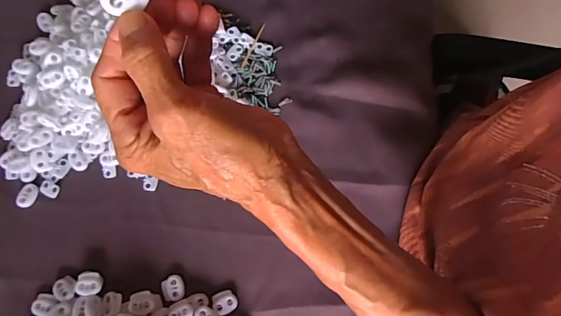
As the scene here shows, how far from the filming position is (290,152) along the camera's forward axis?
21.9 cm

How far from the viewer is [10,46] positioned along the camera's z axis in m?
0.438

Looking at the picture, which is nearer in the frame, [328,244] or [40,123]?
[328,244]

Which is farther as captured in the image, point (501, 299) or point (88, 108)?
point (88, 108)

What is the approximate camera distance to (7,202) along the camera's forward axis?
0.397 m

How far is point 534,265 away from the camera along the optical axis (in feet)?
0.826

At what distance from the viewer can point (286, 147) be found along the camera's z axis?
0.218m

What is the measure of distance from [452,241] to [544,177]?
0.091 m

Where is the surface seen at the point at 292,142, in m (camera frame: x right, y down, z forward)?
(0.007, -0.009, 0.224)

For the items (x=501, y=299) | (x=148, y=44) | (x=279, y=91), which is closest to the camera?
(x=148, y=44)

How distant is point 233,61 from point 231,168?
0.255 meters

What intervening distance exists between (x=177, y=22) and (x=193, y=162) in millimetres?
77

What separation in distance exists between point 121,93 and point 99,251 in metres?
0.233

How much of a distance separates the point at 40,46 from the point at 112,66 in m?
0.282

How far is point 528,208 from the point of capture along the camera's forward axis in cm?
27.6

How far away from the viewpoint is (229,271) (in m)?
0.381

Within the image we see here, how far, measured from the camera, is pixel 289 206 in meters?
0.209

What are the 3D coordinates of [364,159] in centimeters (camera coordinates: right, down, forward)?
(8.4, 0.2, 40.2)

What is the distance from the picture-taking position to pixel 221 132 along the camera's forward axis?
0.189m

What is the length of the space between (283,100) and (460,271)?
0.224m

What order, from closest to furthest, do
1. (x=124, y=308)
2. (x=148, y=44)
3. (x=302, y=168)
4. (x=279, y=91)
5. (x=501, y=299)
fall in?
1. (x=148, y=44)
2. (x=302, y=168)
3. (x=501, y=299)
4. (x=124, y=308)
5. (x=279, y=91)

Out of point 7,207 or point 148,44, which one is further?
point 7,207

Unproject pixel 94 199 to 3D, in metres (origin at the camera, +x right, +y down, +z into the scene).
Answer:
(-0.174, 0.039, 0.396)
